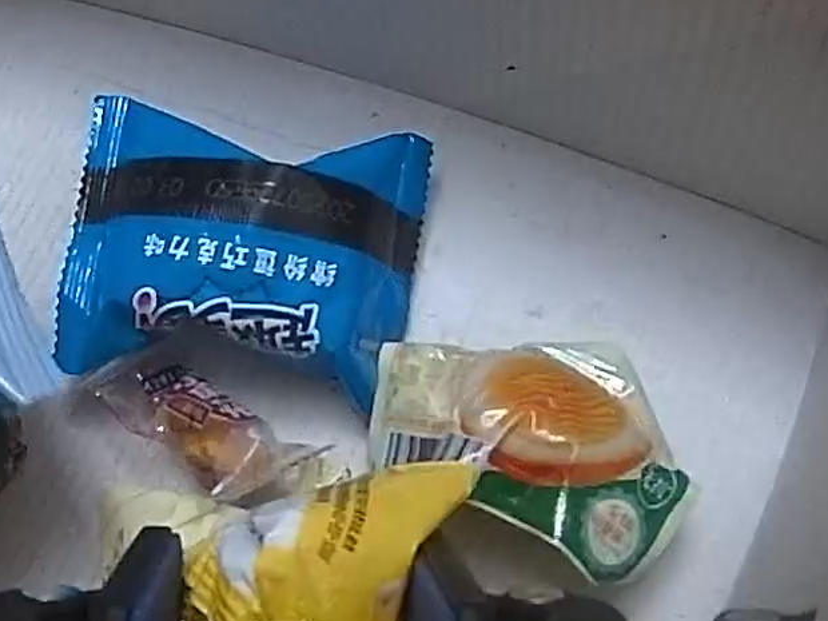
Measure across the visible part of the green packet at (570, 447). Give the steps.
True size ≈ 7.1 cm
Edge pixels: (381, 349), (685, 507)
Apparent size = √((685 - 381)² + (507 - 349)²) = 343 px
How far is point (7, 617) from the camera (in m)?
0.093
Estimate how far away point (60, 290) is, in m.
0.236
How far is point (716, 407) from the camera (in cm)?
21.6
